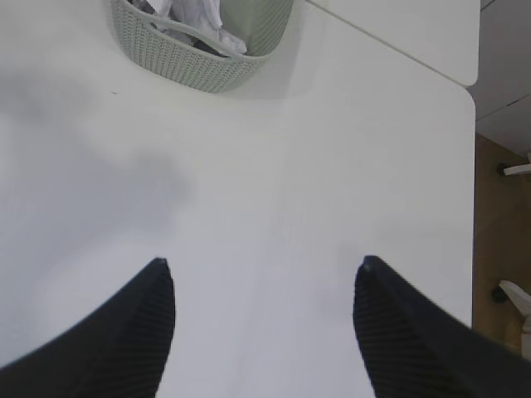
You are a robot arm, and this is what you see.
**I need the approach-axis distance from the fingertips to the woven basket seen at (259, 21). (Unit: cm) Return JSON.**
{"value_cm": 39.1}

